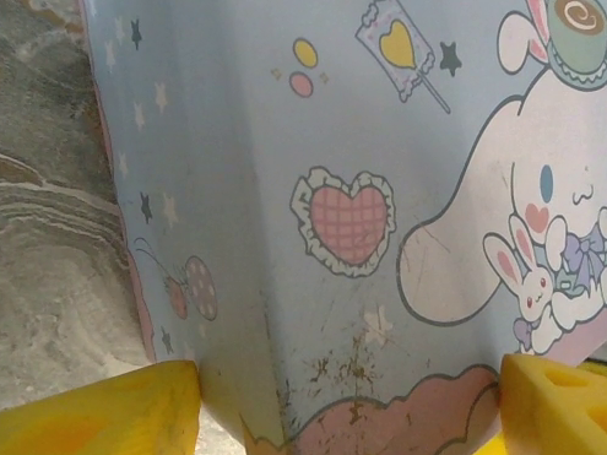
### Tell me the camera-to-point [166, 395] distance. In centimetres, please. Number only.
8.1

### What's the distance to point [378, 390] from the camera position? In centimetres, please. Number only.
7.8

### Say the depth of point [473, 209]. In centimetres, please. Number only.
9.0

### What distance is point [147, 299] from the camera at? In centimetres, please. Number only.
11.7

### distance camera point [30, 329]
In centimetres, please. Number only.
11.4

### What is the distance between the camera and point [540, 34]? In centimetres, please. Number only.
10.1

